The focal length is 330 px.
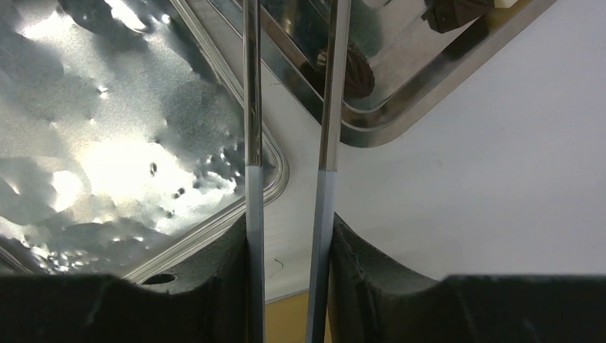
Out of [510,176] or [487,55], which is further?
[510,176]

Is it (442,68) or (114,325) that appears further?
(442,68)

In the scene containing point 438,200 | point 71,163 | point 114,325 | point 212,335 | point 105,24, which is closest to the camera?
point 114,325

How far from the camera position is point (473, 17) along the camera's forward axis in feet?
0.601

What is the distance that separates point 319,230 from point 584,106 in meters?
0.231

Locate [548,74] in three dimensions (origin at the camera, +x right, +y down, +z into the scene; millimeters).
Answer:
(158, -62, 218)

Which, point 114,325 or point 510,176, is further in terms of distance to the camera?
point 510,176

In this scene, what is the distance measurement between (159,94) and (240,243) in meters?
0.120

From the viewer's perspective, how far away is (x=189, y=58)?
178 millimetres

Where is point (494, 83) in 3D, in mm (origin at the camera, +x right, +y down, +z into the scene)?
(121, -56, 214)

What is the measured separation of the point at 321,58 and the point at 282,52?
0.024 meters

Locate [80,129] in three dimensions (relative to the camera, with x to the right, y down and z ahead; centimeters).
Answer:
(-12.4, -2.3, 18.1)

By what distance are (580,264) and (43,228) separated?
405mm

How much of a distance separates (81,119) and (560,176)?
1.051ft

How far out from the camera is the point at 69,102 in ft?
0.574

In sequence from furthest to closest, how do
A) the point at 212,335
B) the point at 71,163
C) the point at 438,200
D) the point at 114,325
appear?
1. the point at 438,200
2. the point at 71,163
3. the point at 212,335
4. the point at 114,325

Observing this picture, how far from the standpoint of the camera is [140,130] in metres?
0.186

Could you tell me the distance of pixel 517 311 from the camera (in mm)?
32

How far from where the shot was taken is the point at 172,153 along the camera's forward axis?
19.4 centimetres

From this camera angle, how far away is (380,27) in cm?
19.0

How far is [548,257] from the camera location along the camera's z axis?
0.275 meters

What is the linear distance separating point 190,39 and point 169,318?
0.530ft

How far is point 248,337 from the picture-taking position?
0.110 meters
